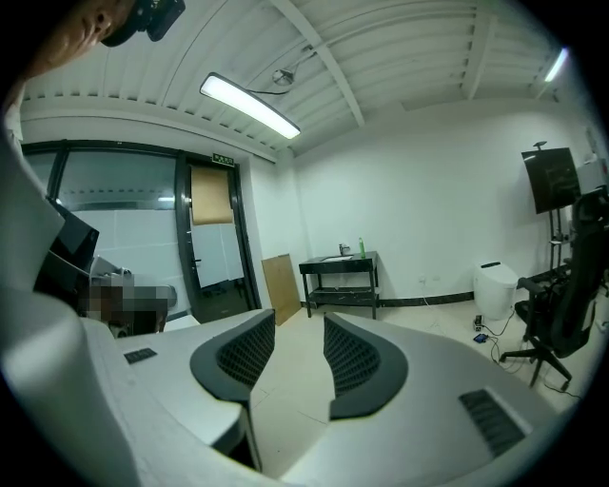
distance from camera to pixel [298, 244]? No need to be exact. 234 centimetres.
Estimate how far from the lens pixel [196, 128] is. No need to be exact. 130 centimetres.
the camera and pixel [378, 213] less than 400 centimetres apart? Yes.
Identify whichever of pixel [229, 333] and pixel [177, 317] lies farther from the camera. Pixel [177, 317].
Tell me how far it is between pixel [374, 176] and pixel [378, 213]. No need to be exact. 52 centimetres.
